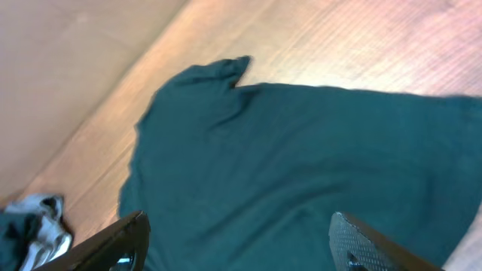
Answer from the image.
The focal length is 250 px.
How far must the arm move sideways so the gripper is aligned with the T-shirt at column 263, row 156? Reply in plain English. Compared with the fingertips, the T-shirt at column 263, row 156 sits off to the side by 3.8 centimetres to the right.
Along the gripper's pointing direction, how far is the fingertip plane from the T-shirt at column 263, row 156? Reply in plain English. The forward distance from the fingertips along the approach axis to the T-shirt at column 263, row 156 is 26.4 centimetres.
